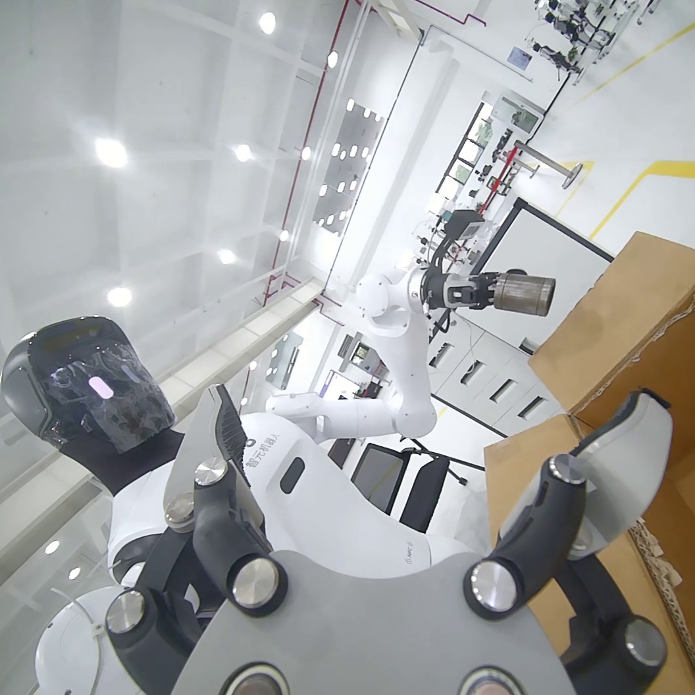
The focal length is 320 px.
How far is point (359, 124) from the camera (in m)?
5.131
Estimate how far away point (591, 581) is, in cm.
8.2
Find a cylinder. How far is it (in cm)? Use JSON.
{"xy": [520, 293], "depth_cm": 43.5}
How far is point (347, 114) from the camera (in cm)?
510.3
